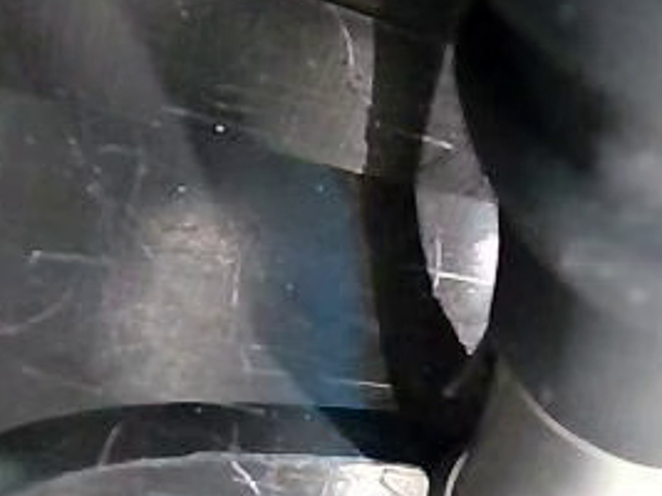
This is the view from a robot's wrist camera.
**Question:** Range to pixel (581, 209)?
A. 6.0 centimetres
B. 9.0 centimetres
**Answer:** A.

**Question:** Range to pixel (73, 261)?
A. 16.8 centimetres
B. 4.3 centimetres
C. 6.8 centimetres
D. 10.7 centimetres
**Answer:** D.

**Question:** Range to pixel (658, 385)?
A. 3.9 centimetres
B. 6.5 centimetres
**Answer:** B.

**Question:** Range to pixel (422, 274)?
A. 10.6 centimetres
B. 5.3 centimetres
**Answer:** A.

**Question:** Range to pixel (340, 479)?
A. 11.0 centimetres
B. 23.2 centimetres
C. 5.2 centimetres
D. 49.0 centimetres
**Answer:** A.

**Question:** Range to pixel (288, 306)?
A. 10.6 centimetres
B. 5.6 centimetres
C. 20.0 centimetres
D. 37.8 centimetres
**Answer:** A.

